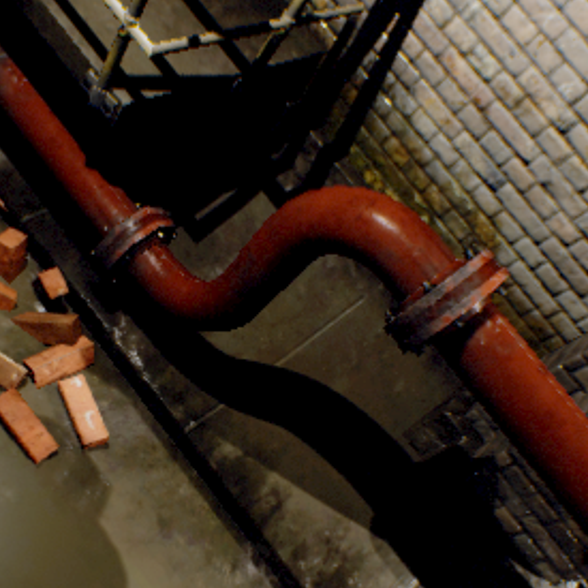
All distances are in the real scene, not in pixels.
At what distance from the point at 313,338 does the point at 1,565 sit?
189 cm

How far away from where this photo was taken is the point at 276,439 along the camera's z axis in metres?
3.26

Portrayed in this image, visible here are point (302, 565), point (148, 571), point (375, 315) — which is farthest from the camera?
point (375, 315)

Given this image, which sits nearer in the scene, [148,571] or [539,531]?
[148,571]

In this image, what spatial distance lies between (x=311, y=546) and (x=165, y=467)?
2.50ft

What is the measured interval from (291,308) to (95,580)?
1.70 metres

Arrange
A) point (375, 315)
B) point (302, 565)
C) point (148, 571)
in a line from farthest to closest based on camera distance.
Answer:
point (375, 315) > point (302, 565) > point (148, 571)

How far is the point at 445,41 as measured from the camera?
3350 mm

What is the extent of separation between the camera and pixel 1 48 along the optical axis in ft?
10.1

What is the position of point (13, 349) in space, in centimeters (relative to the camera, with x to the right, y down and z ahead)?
(-125, 25, 288)

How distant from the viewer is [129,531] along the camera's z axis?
272cm

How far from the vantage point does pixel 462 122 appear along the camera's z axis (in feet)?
11.2

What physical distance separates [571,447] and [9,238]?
2375 mm

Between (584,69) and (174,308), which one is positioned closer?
(174,308)

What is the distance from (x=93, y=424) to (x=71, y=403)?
134mm

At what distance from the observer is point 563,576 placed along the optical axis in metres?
3.08

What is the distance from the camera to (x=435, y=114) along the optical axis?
3.48 m

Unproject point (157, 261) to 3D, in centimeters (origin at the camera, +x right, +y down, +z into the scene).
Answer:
(-60, -12, 292)

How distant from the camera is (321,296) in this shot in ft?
12.1

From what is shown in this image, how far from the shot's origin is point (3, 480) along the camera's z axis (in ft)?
8.32

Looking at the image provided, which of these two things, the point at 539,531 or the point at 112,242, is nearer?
the point at 112,242

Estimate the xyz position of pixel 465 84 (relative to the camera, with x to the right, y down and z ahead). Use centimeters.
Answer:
(72, -89, 336)

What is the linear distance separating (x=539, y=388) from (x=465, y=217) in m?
1.55
